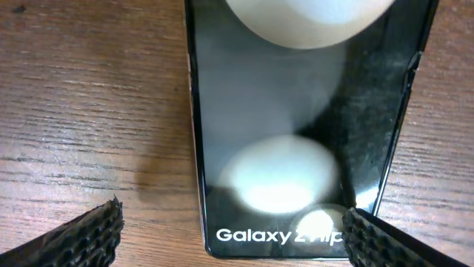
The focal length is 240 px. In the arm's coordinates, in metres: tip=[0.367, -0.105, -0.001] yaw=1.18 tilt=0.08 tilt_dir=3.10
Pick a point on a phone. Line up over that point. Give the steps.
Phone: pixel (300, 96)
Where the gripper would land: (235, 210)
Error right in the picture ≈ 0.022 m
Error up in the picture ≈ 0.048 m
Picture right, in the arm's axes = (cos(yaw), sin(yaw)) = (cos(1.18), sin(1.18)) = (0.381, 0.925)
Picture up, in the arm's axes = (-sin(yaw), cos(yaw)) = (-0.925, 0.381)
Move = error right * picture right + error up * picture up = 0.022 * (0.381, 0.925) + 0.048 * (-0.925, 0.381) = (-0.036, 0.039) m
Target = tip + move = (0.367, -0.105) + (-0.036, 0.039) = (0.331, -0.066) m
Length of the move = sqrt((-0.036)^2 + 0.039^2) = 0.053 m
Lined up before moving (within 0.02 m)? 0.053 >= 0.02, so no
